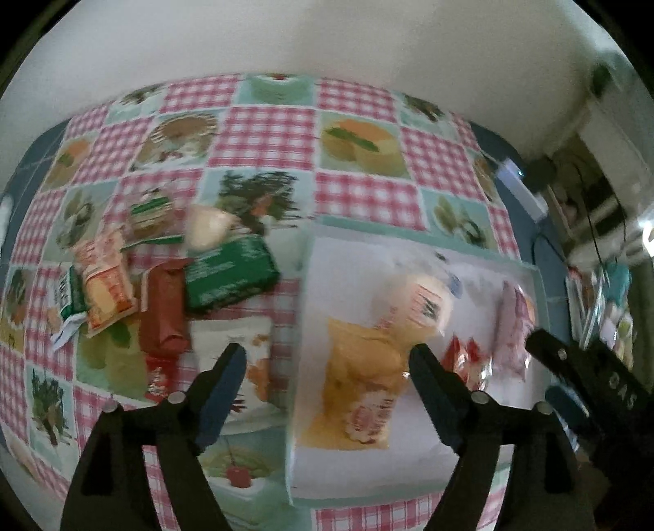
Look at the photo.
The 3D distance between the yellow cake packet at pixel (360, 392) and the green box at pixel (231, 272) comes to 13 cm.
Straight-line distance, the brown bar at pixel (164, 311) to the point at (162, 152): 22 cm.
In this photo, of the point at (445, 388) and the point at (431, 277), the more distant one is the point at (431, 277).
